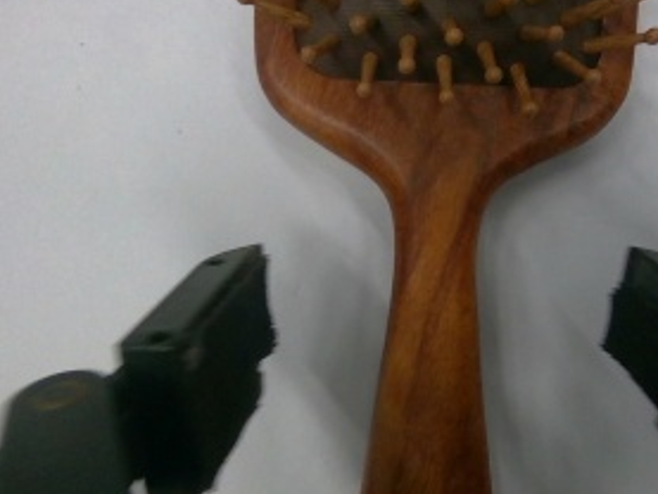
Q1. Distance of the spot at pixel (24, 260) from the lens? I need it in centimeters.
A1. Measured from the camera, the spot at pixel (24, 260) is 13.0 cm away.

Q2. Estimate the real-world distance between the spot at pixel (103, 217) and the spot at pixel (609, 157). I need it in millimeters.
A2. The vector from the spot at pixel (103, 217) to the spot at pixel (609, 157) has a length of 122 mm.

